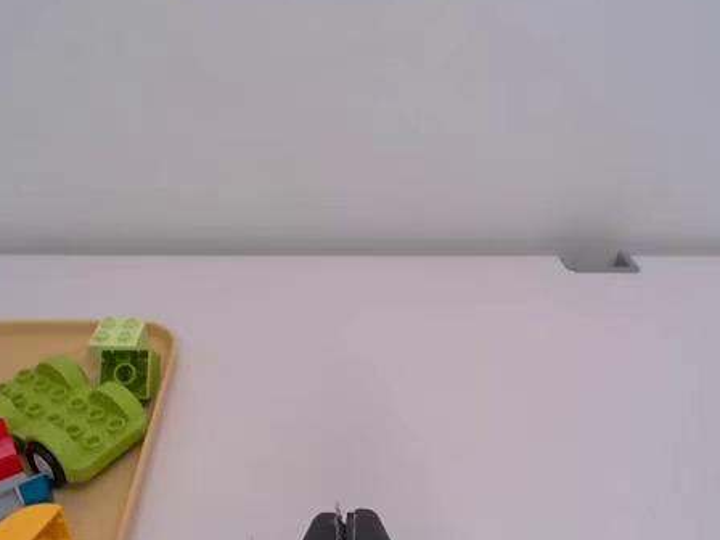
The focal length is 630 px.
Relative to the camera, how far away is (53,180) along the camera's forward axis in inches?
21.70

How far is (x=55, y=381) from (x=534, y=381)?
306 millimetres

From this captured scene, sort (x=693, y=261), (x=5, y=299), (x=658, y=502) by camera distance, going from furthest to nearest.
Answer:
1. (x=693, y=261)
2. (x=5, y=299)
3. (x=658, y=502)

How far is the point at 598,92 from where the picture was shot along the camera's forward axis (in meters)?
0.549

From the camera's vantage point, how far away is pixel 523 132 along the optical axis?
1.842 feet

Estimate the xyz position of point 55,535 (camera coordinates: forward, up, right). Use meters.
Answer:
(0.275, -0.123, -0.141)

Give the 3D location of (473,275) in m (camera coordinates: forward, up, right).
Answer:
(0.548, -0.006, 0.097)

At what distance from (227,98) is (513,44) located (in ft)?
0.781

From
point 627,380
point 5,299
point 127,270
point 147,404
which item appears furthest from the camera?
point 127,270

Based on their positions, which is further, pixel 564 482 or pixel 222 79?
pixel 222 79

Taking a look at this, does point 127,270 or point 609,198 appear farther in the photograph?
point 609,198

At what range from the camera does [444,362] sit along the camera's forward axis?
0.437 m

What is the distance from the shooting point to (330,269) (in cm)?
54.9

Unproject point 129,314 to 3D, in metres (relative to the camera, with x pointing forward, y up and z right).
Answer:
(0.474, -0.034, -0.177)

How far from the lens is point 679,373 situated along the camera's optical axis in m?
0.435

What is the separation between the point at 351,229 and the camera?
0.592 meters

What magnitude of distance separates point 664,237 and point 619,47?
19.0cm

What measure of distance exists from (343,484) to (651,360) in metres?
0.249

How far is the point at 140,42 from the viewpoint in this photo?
0.507 meters

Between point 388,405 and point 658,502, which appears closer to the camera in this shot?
point 658,502

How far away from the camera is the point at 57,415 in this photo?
337mm

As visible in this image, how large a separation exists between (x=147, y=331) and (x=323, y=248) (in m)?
0.206

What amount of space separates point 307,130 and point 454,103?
12.6cm
